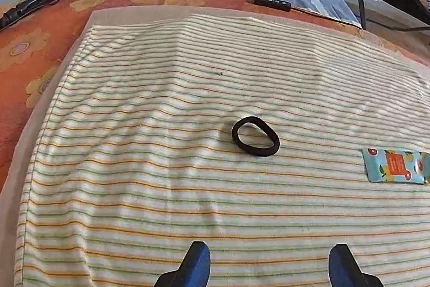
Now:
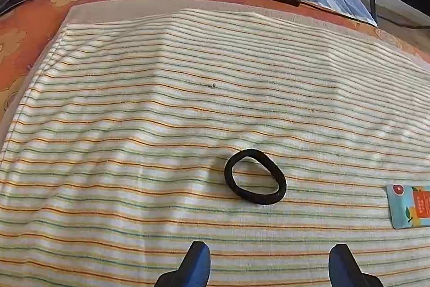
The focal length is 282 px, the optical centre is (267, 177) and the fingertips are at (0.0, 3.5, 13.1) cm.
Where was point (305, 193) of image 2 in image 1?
[295, 150]
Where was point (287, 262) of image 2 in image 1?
[282, 199]
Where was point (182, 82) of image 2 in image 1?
[196, 70]
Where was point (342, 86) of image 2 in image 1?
[325, 74]
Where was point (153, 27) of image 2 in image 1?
[169, 28]
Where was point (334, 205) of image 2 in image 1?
[318, 160]
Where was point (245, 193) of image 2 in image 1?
[247, 147]
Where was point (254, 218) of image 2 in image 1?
[255, 166]
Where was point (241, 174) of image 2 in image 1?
[244, 136]
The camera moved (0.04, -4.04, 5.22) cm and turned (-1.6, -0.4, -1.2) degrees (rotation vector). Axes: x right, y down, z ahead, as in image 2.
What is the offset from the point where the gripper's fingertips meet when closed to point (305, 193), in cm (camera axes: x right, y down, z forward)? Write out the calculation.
Match in image 1: (295, 150)
Lens distortion: small
Corrected for the turn = (295, 150) rotated by (1.6, 0.4, 1.2) degrees = (298, 143)
Parallax in y = 143 - 193 = -50 px
Pixels from centre = 143 - 177 = -34 px
Depth = (focal length × move down - pixels from centre × move ahead) / parallax = (282 × (-4.04) - (-34) × 5.22) / (-50) = (-1139.28 - (-177.48)) / (-50) = -961.8 / (-50) = 19.2 cm
Right of the camera = (x - centre x) × depth / focal length = (305 - 267) × 19.2 / 282 = 2.6 cm
Down from the camera = (y - centre y) × depth / focal length = (193 - 177) × 19.2 / 282 = 1.1 cm
Offset = (right, down, depth) - fingertips = (2.6, 1.1, 19.2) - (0.0, 3.5, 13.1) = (2.6, -2.4, 6.1) cm
Between the fingers? no
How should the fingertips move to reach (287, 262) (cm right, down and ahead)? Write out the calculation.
Match in image 1: (282, 199)
Lens distortion: small
Corrected for the turn = (282, 199) rotated by (1.6, 0.4, 1.2) degrees = (284, 191)
Parallax in y = 191 - 262 = -71 px
Pixels from centre = 191 - 177 = 14 px
Depth = (focal length × move down - pixels from centre × move ahead) / parallax = (282 × (-4.04) - 14 × 5.22) / (-71) = (-1139.28 - 73.08) / (-71) = -1212.36 / (-71) = 17.1 cm
Right of the camera ≈ 1.3 cm
Down from the camera ≈ 5.3 cm
Offset = (right, down, depth) - fingertips = (1.3, 5.3, 17.1) - (0.0, 3.5, 13.1) = (1.3, 1.8, 4.0) cm
Between the fingers? no
